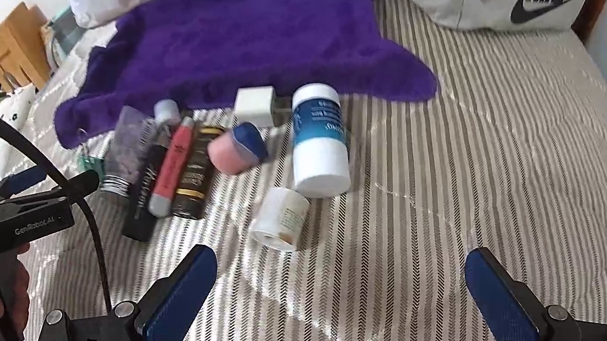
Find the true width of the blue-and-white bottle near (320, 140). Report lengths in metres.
0.035 m
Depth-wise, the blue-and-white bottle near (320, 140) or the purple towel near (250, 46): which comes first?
the blue-and-white bottle
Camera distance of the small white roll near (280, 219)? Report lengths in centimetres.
16.2 cm
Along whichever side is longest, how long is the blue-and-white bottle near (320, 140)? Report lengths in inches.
3.2 in
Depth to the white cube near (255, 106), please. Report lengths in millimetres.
210 mm
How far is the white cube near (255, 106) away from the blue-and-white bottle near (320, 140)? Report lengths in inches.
2.6 in
